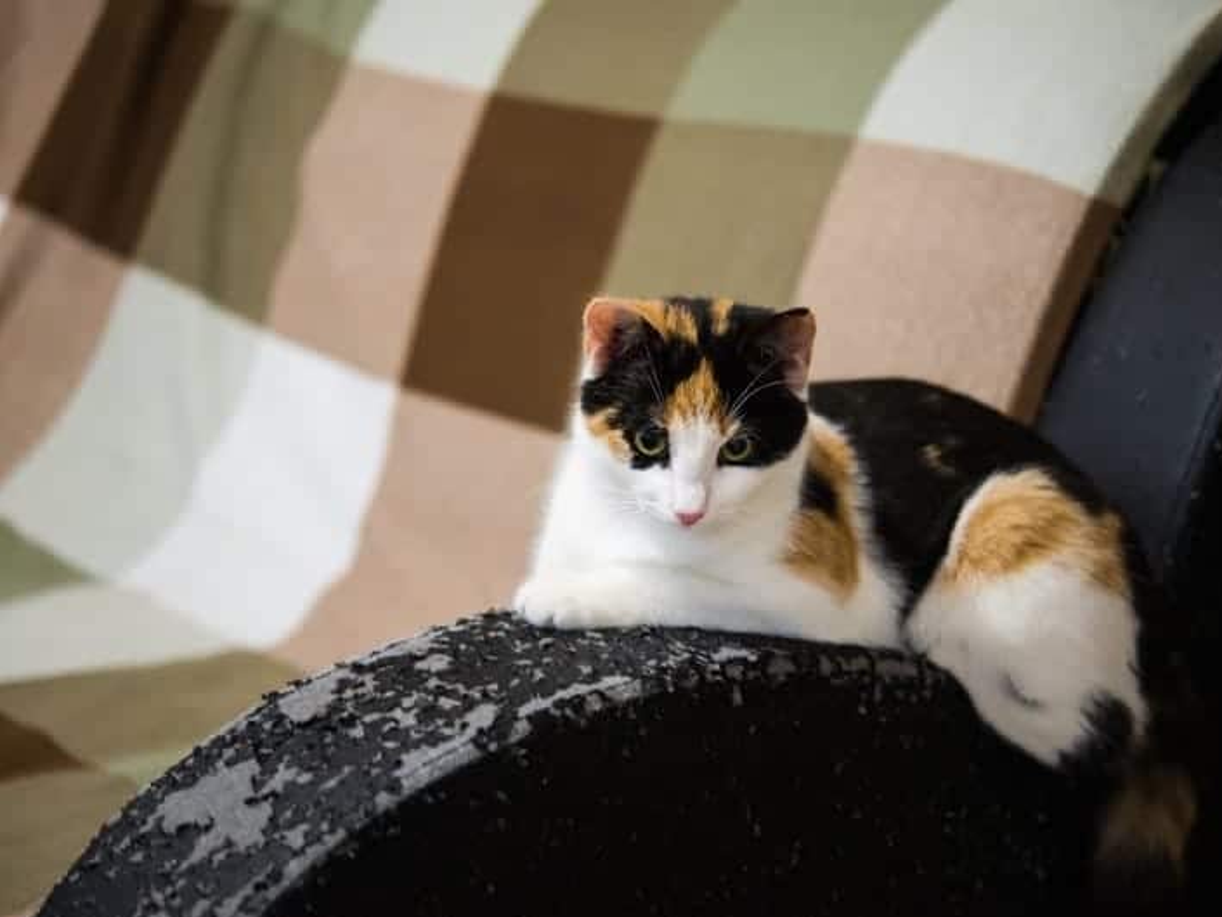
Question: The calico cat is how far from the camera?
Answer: 106.8 centimetres

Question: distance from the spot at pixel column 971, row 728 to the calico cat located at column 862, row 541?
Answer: 11.9 centimetres

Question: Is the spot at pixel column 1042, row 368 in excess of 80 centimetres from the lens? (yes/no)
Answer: Yes

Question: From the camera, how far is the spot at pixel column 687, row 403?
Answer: 99.1 centimetres

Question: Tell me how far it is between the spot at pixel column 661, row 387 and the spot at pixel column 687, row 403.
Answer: 1.3 centimetres

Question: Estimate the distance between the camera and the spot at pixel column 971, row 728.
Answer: 98.4 centimetres

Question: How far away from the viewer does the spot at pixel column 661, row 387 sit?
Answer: 99.2 centimetres

